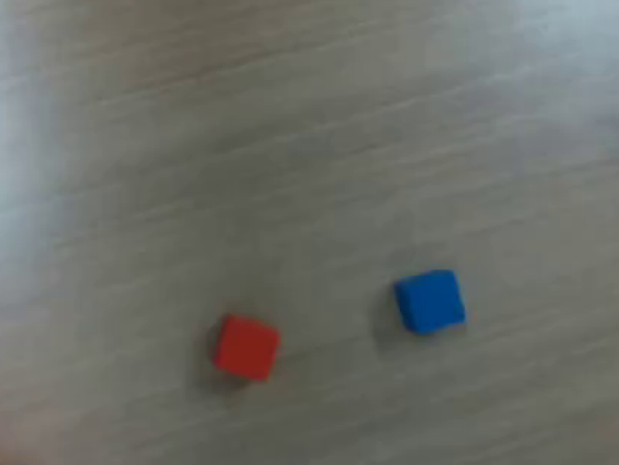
From this vantage point, how far off is the blue cube near (427, 296)? No need to be exact. Use a full sentence.
=> The picture puts the blue cube near (427, 296) at a depth of 44 centimeters.
Width across the blue cube near (427, 296), please. No need to be exact. Use a full sentence.
=> Measured across, the blue cube near (427, 296) comes to 3 centimeters.
